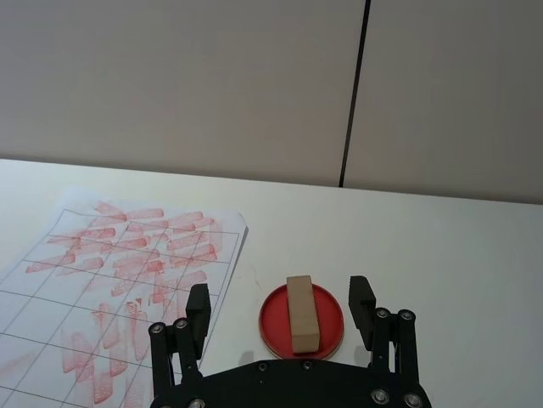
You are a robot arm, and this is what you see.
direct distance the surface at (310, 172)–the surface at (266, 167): 2 inches.
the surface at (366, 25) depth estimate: 12 inches.
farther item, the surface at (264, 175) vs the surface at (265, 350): The surface at (264, 175).
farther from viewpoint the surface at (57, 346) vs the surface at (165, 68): The surface at (165, 68).
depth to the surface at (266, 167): 16 inches.
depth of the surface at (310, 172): 15 inches.
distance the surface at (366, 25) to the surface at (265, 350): 11 inches.
